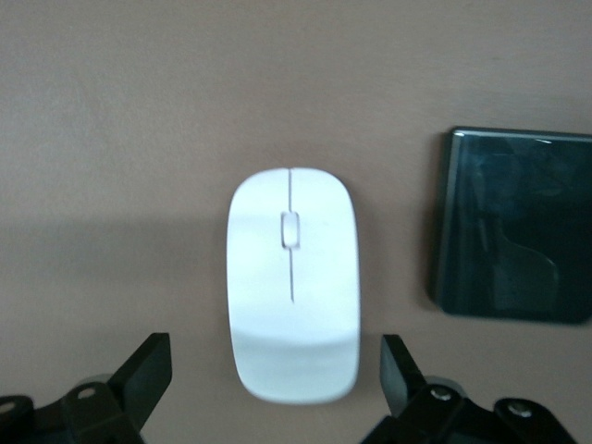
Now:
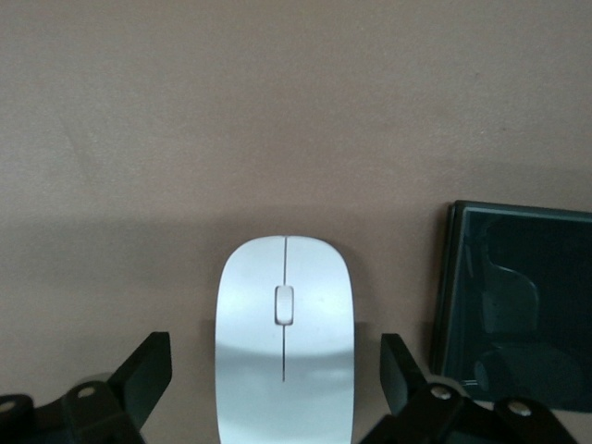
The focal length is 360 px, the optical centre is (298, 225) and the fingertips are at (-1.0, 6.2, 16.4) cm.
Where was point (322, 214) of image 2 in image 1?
[322, 147]
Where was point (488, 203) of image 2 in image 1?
[482, 127]
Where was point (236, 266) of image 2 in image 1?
[242, 197]
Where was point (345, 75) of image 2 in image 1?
[339, 11]
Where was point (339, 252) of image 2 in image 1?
[340, 180]
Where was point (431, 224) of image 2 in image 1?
[425, 153]
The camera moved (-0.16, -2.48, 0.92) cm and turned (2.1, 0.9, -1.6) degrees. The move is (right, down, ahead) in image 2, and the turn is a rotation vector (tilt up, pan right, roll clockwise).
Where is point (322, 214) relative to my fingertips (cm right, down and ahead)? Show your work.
In image 1: (322, 147)
Lens distortion: small
Without the rotation = (322, 147) rotated by (-2.1, -0.9, 1.6) degrees = (318, 161)
Parallax in y = 161 - 214 = -53 px
Pixels from centre = 161 - 225 = -64 px
Depth = (focal length × move down - pixels from centre × move ahead) / parallax = (360 × (-2.48) - (-64) × 0.92) / (-53) = (-892.8 - (-58.88)) / (-53) = -833.92 / (-53) = 15.7 cm
Right of the camera = (x - centre x) × depth / focal length = (322 - 298) × 15.7 / 360 = 1.0 cm
Down from the camera = (y - centre y) × depth / focal length = (214 - 225) × 15.7 / 360 = -0.5 cm
From the fingertips = (right, down, depth) - fingertips = (1.0, -0.5, 15.7) - (-1.0, 6.2, 16.4) = (2.0, -6.7, -0.7) cm
Would closing now pinch that exact spot? no
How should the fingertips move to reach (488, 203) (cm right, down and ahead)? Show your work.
In image 1: (482, 127)
Lens distortion: small
Without the rotation = (482, 127) rotated by (-2.1, -0.9, 1.6) degrees = (476, 147)
Parallax in y = 147 - 203 = -56 px
Pixels from centre = 147 - 225 = -78 px
Depth = (focal length × move down - pixels from centre × move ahead) / parallax = (360 × (-2.48) - (-78) × 0.92) / (-56) = (-892.8 - (-71.76)) / (-56) = -821.04 / (-56) = 14.7 cm
Right of the camera = (x - centre x) × depth / focal length = (488 - 298) × 14.7 / 360 = 7.8 cm
Down from the camera = (y - centre y) × depth / focal length = (203 - 225) × 14.7 / 360 = -0.9 cm
From the fingertips = (right, down, depth) - fingertips = (7.8, -0.9, 14.7) - (-1.0, 6.2, 16.4) = (8.8, -7.1, -1.7) cm
Would closing now pinch that exact spot? no
